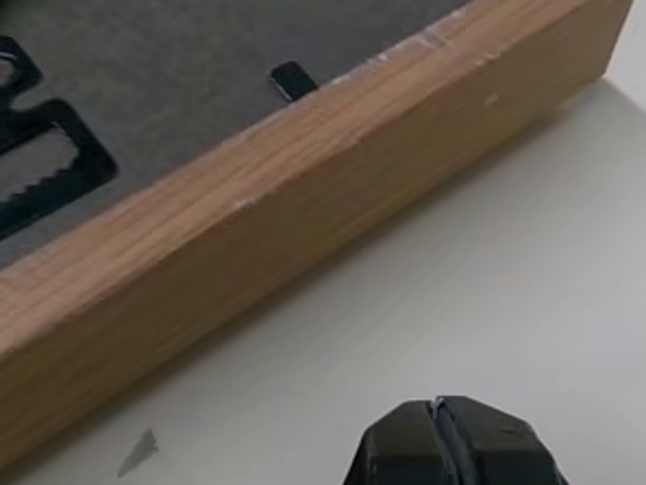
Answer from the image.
| the surface at 175,214 depth estimate | 4.2 inches. |
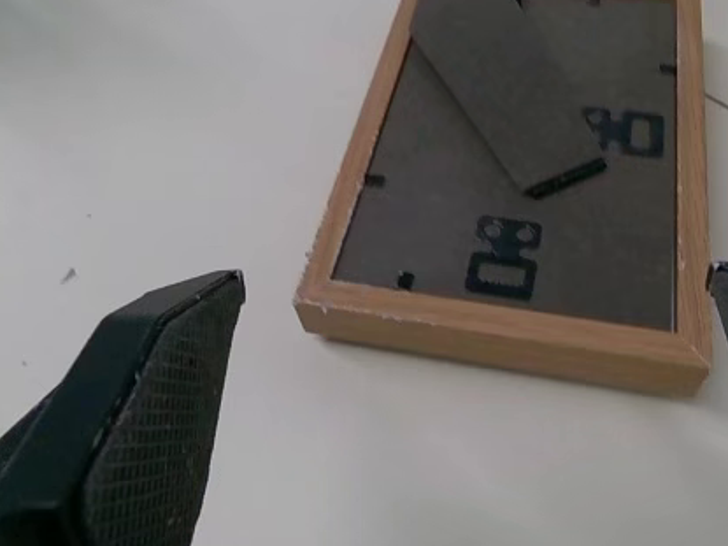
| the surface at 644,434 depth estimate | 7.3 inches. |
